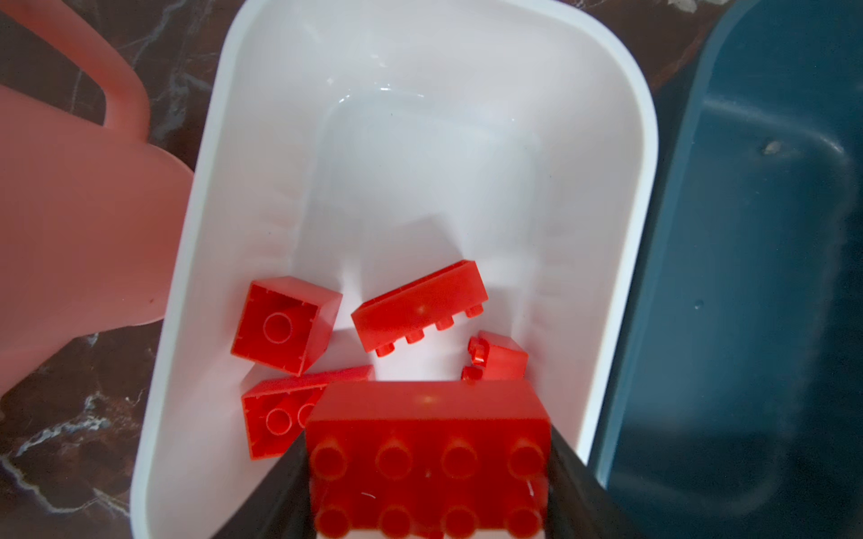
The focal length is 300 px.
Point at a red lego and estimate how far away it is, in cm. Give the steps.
Location: (427, 459)
Edges: (309, 459), (547, 459)
Apparent span = 547 - 309 = 238 px
Real span ≈ 5.9 cm
Distance = focal length · real span / apparent span = 300 · 5.9 / 238 = 7.4 cm
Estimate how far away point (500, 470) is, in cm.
7.6
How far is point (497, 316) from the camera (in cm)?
17.4
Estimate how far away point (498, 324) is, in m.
0.174
